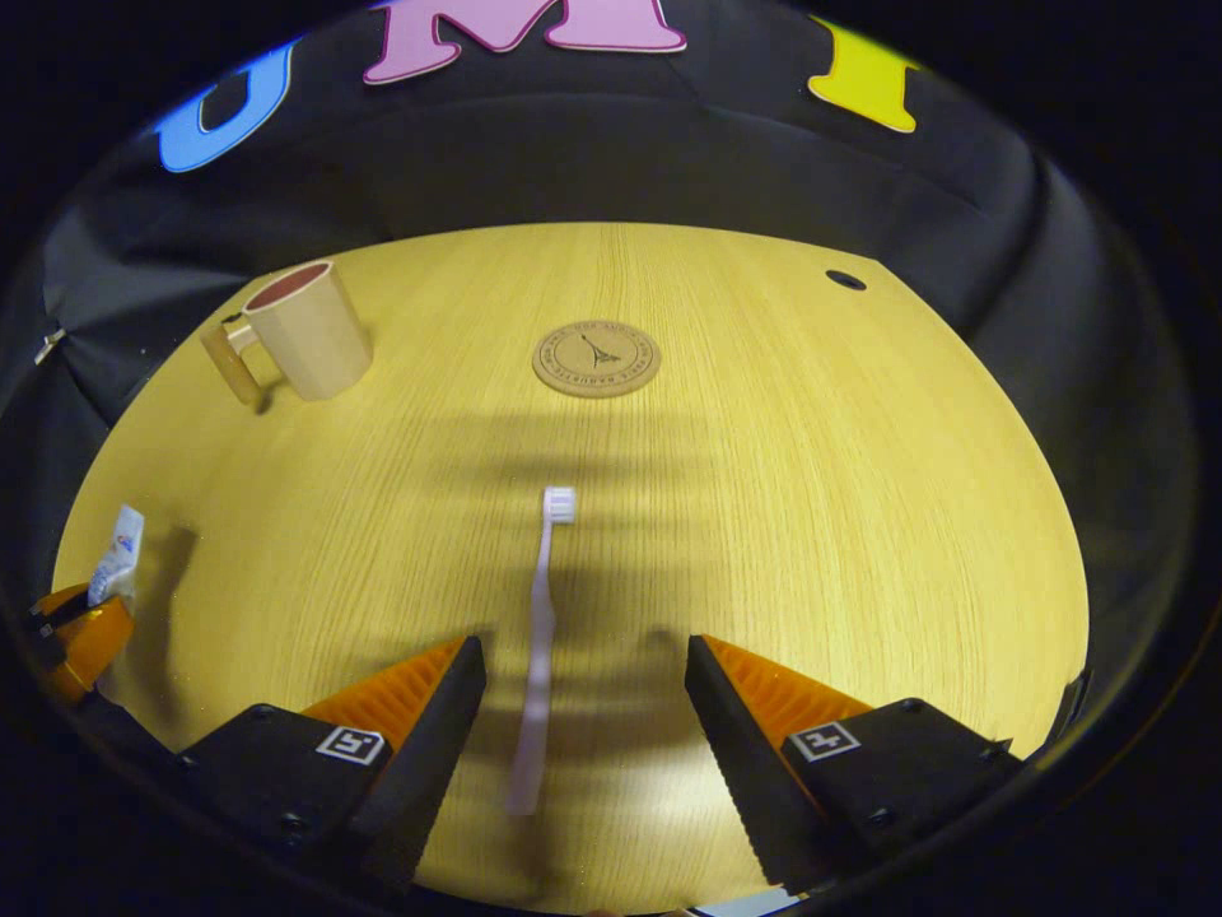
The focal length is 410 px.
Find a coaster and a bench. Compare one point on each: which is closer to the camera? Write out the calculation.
Coaster: at (596, 357), depth ≈ 28.2 cm
Bench: at (835, 510), depth ≈ 20.1 cm
Depths: 20.1 < 28.2
Closer to the camera: bench
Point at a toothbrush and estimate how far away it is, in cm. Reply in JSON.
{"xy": [541, 636], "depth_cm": 17.5}
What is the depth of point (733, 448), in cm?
23.3
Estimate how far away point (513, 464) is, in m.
0.235
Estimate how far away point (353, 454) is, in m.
0.247
